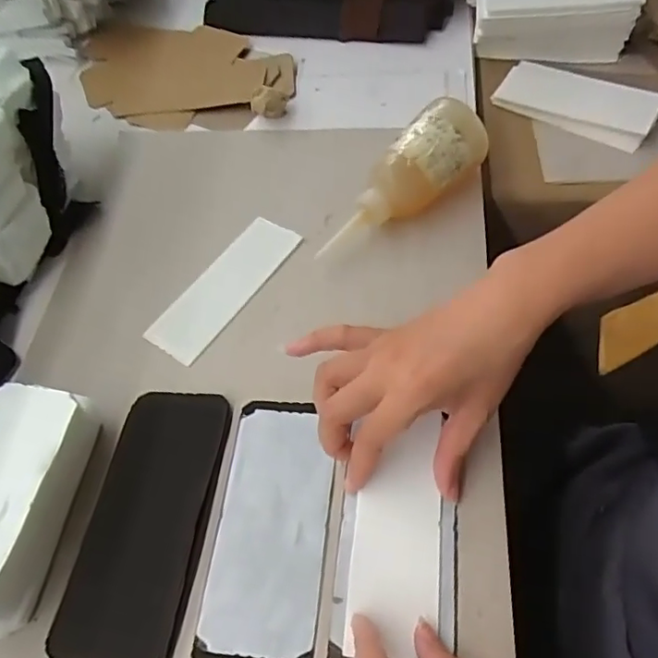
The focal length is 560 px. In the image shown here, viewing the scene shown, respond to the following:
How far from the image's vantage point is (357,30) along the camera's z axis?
2.037ft

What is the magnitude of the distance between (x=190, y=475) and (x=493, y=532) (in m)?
0.202

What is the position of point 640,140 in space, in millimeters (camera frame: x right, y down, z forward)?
(284, -172, 508)

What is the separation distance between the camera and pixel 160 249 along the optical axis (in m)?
0.607

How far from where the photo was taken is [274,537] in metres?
0.344

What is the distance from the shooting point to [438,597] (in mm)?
323

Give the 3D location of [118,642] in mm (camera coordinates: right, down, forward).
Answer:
(-124, 185, 330)

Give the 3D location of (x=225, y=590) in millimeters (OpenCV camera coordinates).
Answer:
(-62, 156, 333)

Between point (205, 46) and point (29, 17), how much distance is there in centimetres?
18.5

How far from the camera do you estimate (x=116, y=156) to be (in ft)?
1.787

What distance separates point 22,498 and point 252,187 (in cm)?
34.8

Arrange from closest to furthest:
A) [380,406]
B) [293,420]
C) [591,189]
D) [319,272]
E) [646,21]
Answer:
[380,406] → [293,420] → [319,272] → [591,189] → [646,21]

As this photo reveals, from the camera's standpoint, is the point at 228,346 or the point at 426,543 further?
the point at 228,346

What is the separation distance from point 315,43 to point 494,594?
0.559 meters

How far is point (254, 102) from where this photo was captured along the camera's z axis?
54.4 cm

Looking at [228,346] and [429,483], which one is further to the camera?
[228,346]

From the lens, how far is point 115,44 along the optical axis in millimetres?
625

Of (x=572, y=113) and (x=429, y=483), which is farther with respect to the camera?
(x=572, y=113)

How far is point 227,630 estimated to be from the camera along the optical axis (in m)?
0.323

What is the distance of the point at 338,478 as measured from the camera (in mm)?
362

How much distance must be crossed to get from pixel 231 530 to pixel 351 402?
112mm

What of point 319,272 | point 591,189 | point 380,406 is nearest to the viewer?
point 380,406

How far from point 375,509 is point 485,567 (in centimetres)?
7.1
